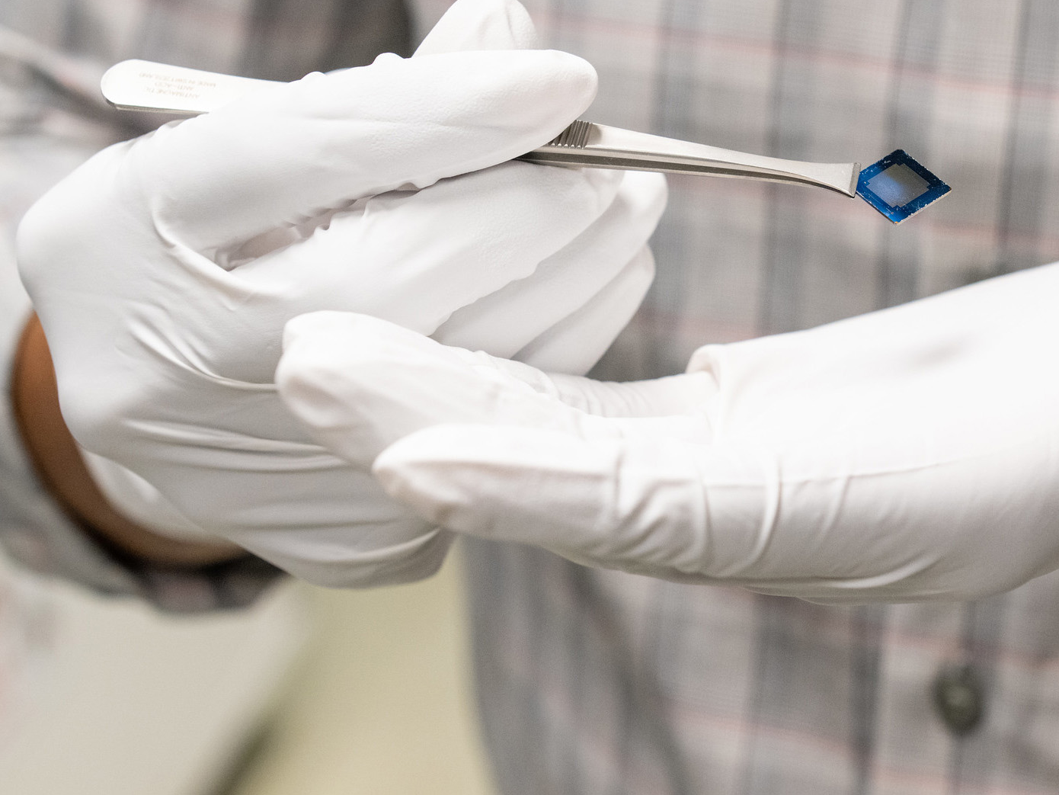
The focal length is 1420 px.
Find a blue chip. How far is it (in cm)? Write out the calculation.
Position in the image: (900, 186)
Endpoints: (856, 182), (948, 190)
Apparent size = sqrt((948 - 856)**2 + (190 - 182)**2) = 92 px
Physical size ~ 1.6 cm
Depth = focal length * physical size / apparent size = 1420 * 1.6 / 92 = 24.7 cm
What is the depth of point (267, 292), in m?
0.231
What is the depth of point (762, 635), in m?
0.349
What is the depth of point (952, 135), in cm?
32.1
